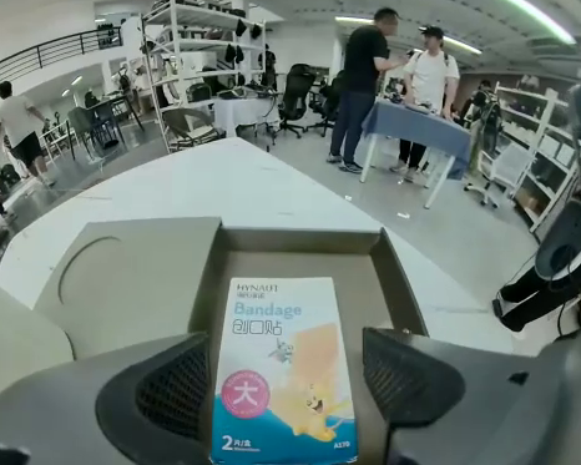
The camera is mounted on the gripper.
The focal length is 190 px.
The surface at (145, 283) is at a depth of 11.8 centimetres.
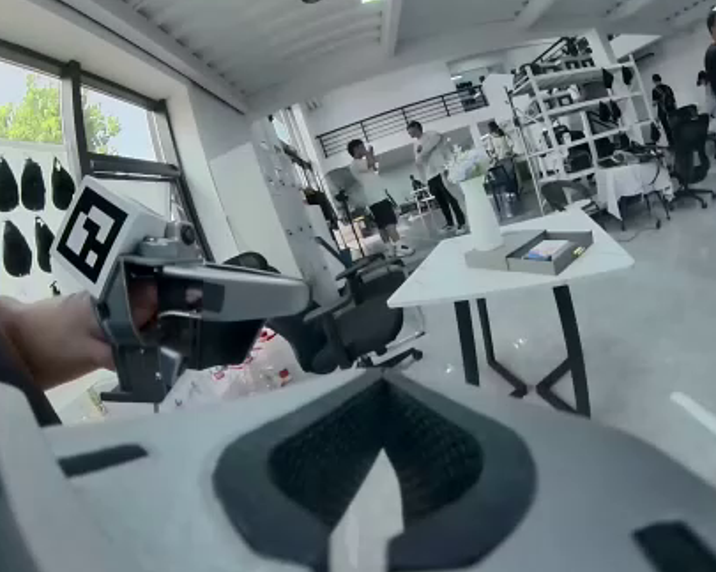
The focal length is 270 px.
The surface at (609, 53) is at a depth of 200.1 centimetres.
